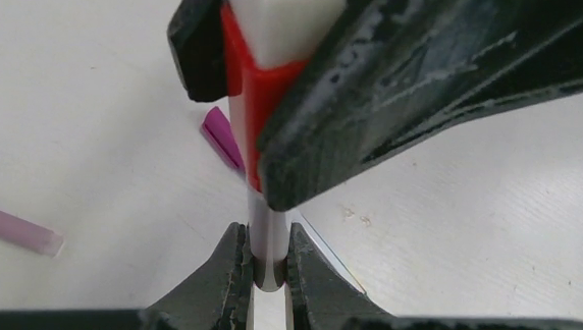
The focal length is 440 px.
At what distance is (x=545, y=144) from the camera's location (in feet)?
1.098

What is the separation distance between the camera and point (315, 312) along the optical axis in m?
0.076

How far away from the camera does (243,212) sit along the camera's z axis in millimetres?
246

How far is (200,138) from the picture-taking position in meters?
0.253

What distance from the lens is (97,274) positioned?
0.212 meters

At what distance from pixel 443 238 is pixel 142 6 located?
0.775 ft

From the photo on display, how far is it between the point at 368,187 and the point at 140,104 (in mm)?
144

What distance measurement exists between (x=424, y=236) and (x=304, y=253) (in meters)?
0.182

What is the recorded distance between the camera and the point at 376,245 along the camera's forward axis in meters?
0.263

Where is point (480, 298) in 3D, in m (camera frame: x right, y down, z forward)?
(0.116, 0.083, 0.272)

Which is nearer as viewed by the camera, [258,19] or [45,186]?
[258,19]

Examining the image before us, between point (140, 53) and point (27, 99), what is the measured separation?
0.067 m

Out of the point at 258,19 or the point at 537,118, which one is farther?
the point at 537,118

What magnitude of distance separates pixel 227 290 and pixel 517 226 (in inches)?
10.59

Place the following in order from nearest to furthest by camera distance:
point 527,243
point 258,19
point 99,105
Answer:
point 258,19, point 99,105, point 527,243

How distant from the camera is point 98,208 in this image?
0.223 m

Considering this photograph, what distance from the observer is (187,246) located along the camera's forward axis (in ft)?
0.754

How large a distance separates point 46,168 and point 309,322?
0.201 m

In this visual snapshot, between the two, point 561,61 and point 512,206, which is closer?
point 561,61

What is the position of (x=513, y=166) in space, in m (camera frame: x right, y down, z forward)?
(0.157, 0.001, 0.316)

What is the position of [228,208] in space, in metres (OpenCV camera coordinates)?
(-0.035, 0.024, 0.244)

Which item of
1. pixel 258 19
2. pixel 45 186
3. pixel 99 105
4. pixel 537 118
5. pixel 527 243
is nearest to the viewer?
pixel 258 19

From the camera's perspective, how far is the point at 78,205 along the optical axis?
221mm
